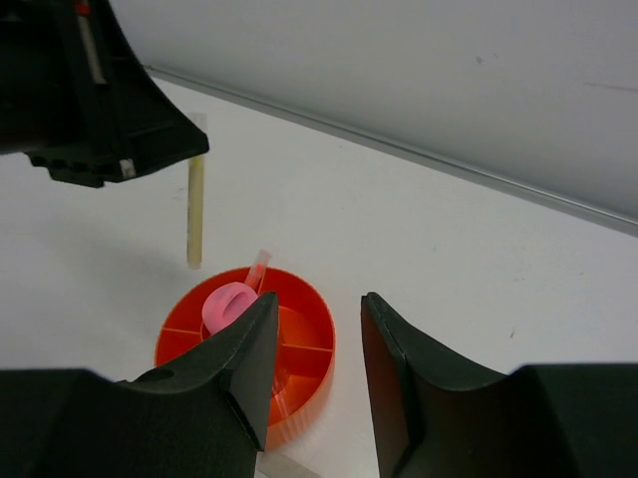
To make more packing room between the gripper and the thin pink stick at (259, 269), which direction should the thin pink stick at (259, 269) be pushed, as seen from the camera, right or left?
left
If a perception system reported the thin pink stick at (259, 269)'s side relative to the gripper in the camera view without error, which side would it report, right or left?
left
